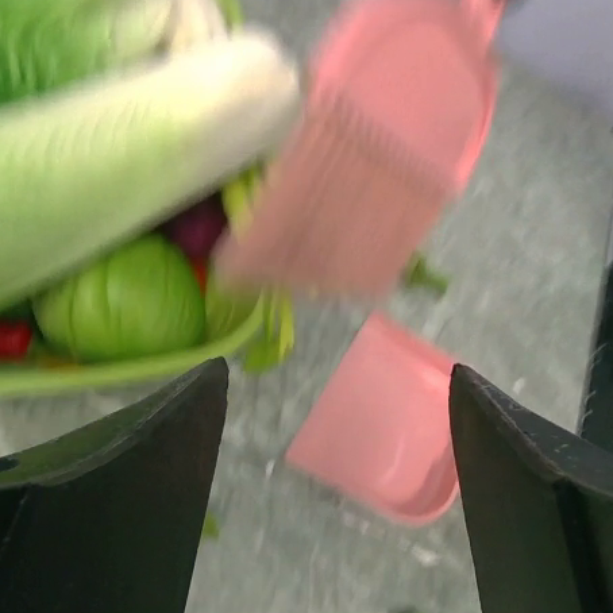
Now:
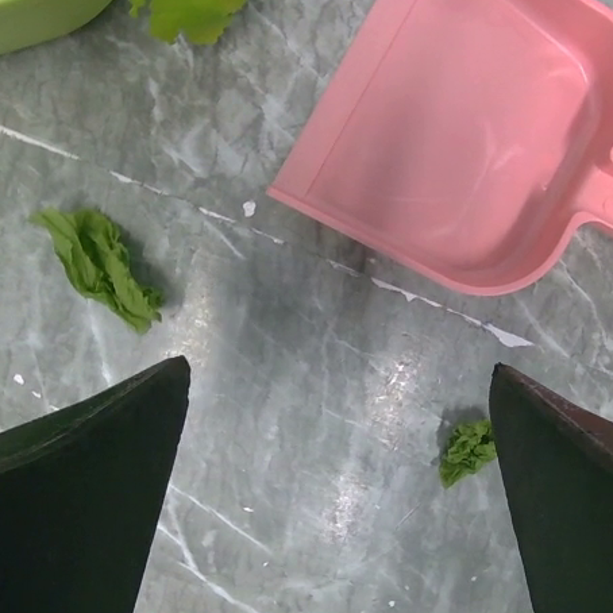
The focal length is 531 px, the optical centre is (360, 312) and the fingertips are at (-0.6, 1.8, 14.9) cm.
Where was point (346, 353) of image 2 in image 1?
[325, 567]
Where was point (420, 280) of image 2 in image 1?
[370, 517]
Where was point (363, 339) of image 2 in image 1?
[336, 559]
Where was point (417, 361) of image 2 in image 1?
[370, 575]
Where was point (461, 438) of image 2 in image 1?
out of view
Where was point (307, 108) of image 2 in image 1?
[307, 408]
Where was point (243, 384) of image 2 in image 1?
[255, 593]
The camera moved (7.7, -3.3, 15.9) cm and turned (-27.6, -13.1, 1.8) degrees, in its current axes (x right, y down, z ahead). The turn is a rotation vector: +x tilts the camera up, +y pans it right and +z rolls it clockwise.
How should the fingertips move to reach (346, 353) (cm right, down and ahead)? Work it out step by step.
Same point in image 1: (325, 567)
Lens distortion: small
Without the rotation = (325, 567) rotated by (27.6, 13.1, -1.8) degrees = (450, 293)
Shift in x = 450 - 346 = 104 px
Pixels from centre = 450 - 360 = 90 px
Depth = (focal length · move right - pixels from centre · move ahead) / shift = (531 · 7.7 - 90 · 15.9) / 104 = (4088.7 - 1431) / 104 = 2657.7 / 104 = 25.6 cm
Right of the camera = (x - centre x) · depth / focal length = (346 - 360) · 25.6 / 531 = -0.7 cm
Down from the camera = (y - centre y) · depth / focal length = (353 - 312) · 25.6 / 531 = 2.0 cm
From the fingertips = (right, down, depth) - fingertips = (-0.7, 2.0, 25.6) - (-0.6, 1.8, 14.9) = (-0.1, 0.2, 10.7) cm
Between the fingers? no
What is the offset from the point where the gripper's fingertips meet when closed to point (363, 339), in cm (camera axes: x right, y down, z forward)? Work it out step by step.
Same point in image 1: (336, 559)
Lens distortion: small
Without the rotation = (336, 559) rotated by (27.6, 13.1, -1.8) degrees = (461, 287)
Shift in x = 461 - 363 = 98 px
Pixels from centre = 461 - 360 = 101 px
Depth = (focal length · move right - pixels from centre · move ahead) / shift = (531 · 7.7 - 101 · 15.9) / 98 = (4088.7 - 1605.9) / 98 = 2482.8 / 98 = 25.3 cm
Right of the camera = (x - centre x) · depth / focal length = (363 - 360) · 25.3 / 531 = 0.1 cm
Down from the camera = (y - centre y) · depth / focal length = (339 - 312) · 25.3 / 531 = 1.3 cm
From the fingertips = (right, down, depth) - fingertips = (0.1, 1.3, 25.3) - (-0.6, 1.8, 14.9) = (0.7, -0.5, 10.4) cm
Between the fingers? no
